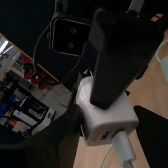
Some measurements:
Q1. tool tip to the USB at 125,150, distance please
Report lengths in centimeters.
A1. 3.0 centimeters, roughly.

